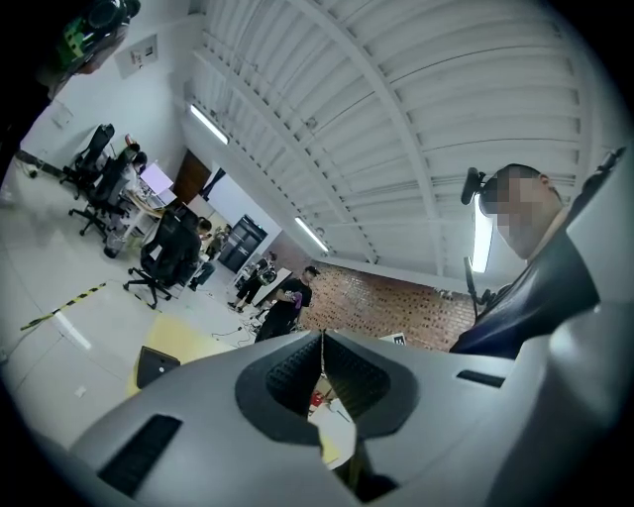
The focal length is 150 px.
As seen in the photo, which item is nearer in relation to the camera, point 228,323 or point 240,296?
point 228,323

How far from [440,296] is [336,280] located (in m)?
2.47

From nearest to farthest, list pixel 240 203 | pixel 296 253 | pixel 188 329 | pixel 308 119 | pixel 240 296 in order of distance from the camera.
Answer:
pixel 188 329
pixel 308 119
pixel 240 296
pixel 296 253
pixel 240 203

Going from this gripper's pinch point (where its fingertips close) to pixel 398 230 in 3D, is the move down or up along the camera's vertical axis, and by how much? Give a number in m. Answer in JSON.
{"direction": "up", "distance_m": 0.472}

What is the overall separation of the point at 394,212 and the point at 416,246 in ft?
2.67

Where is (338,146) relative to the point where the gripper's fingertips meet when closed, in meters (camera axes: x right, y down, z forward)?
(0.228, -1.527, 1.668)

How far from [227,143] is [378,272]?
13.696 ft

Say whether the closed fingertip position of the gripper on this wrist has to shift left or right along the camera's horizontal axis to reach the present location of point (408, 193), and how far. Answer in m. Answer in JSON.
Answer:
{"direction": "right", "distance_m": 1.167}

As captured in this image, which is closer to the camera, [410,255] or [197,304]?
[197,304]

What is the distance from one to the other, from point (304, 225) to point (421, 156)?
8.733 feet

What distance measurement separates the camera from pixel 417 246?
244.2cm

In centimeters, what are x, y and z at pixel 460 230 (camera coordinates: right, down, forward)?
(194.7, -33.5, 164.2)

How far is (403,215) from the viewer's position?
2.12 meters

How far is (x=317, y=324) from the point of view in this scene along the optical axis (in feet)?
11.04

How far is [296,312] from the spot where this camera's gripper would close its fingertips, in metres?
2.12

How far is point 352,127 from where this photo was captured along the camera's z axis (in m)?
1.45

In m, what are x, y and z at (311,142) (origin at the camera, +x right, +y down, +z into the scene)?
(-0.139, -1.672, 1.931)

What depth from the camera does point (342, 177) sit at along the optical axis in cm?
223.1

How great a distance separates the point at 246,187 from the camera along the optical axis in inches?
143.77

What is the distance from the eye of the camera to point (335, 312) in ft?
10.85

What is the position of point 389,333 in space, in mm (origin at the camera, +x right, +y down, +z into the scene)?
(1193, 1375, 2295)

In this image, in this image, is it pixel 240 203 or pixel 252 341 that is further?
pixel 240 203

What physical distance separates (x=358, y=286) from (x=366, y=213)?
1711mm

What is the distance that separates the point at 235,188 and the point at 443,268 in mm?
8614

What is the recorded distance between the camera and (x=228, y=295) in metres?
3.76

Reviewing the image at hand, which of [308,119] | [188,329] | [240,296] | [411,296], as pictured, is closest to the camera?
[188,329]

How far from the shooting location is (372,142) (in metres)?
1.48
